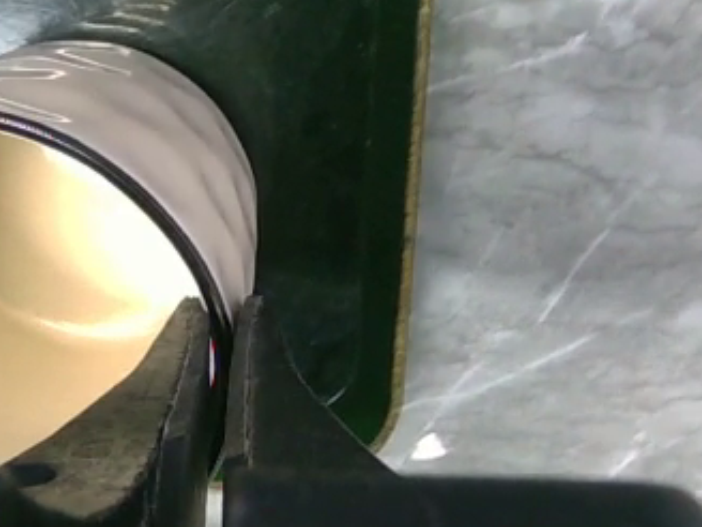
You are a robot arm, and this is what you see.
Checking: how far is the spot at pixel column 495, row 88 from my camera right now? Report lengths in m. Approximately 0.208 meters.
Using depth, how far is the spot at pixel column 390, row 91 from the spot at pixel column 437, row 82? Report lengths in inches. Somewhere around 0.6 inches.
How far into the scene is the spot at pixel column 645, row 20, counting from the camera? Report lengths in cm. That's 20.2 centimeters.
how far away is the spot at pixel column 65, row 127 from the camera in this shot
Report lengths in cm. Approximately 12.2 centimeters.
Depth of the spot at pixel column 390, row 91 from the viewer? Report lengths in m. Maybe 0.198 meters.
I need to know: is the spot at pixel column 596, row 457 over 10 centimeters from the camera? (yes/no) Yes
